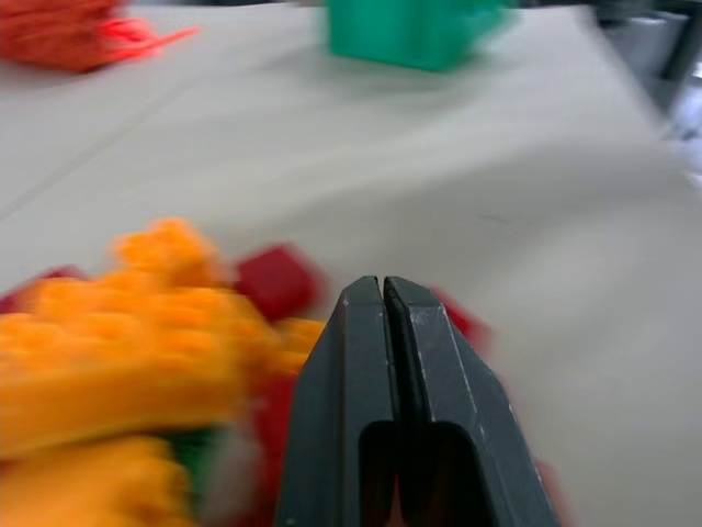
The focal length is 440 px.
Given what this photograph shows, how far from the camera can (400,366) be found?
2.70 inches

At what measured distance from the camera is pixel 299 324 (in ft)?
0.495

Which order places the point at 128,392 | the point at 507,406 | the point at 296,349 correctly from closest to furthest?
the point at 507,406 → the point at 128,392 → the point at 296,349

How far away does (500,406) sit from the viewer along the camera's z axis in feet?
0.199

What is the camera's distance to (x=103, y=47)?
0.431m

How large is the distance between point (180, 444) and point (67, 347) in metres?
0.038

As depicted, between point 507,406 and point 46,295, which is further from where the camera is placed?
point 46,295

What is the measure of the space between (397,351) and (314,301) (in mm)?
112

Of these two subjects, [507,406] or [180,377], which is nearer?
[507,406]

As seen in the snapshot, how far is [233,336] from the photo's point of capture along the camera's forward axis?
0.124 metres

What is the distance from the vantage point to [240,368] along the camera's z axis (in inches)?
4.87

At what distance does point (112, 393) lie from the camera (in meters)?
0.106

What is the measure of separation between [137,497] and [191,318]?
4.4 centimetres

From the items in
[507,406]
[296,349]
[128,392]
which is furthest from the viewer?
[296,349]

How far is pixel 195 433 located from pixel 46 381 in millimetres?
38

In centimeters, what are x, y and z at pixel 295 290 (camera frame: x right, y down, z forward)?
(-2.2, 1.0, 16.9)

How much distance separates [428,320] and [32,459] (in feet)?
0.328

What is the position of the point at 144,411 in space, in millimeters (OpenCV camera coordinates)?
(-52, 37, 107)

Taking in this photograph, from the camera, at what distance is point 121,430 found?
0.106 meters

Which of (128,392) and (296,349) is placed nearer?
(128,392)

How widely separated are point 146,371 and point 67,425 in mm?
22

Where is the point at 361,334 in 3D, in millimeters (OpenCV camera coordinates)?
(2, 11, 69)

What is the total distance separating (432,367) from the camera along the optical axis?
0.064m
